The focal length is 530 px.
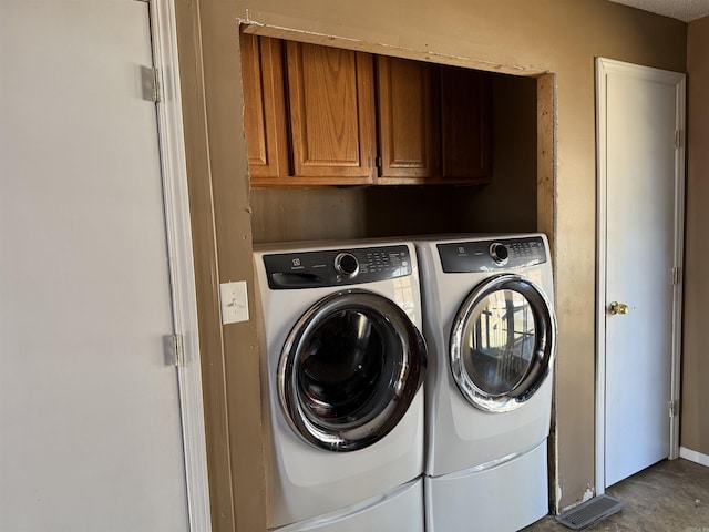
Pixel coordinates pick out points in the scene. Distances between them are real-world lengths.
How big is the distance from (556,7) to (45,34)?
1.98m

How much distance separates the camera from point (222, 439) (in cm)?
161

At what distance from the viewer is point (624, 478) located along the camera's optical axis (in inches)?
109

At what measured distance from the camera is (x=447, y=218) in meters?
2.93

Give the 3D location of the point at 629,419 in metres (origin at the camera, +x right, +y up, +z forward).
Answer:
(1.44, -0.80, 2.75)

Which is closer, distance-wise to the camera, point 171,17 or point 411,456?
point 171,17

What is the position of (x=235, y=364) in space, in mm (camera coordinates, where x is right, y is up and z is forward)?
(-365, -300, 1613)

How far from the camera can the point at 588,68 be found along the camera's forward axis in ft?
7.93

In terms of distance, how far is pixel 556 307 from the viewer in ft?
7.87

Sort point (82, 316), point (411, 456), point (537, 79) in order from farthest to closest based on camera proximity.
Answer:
1. point (537, 79)
2. point (411, 456)
3. point (82, 316)

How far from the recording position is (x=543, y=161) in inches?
93.7

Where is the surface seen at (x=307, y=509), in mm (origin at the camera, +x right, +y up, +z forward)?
(-155, -800, 1732)

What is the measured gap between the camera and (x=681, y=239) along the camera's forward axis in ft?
9.41

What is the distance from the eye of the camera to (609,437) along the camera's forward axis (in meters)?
2.67

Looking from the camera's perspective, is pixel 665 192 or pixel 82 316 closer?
pixel 82 316

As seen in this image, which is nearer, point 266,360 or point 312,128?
point 266,360

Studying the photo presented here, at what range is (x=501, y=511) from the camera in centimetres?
221

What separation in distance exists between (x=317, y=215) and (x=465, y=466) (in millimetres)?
1273

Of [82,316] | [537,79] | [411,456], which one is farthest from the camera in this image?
[537,79]

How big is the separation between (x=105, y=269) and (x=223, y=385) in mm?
478

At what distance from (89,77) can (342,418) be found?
1.31 metres

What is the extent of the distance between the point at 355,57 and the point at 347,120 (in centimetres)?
27

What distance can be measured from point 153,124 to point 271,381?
834 millimetres
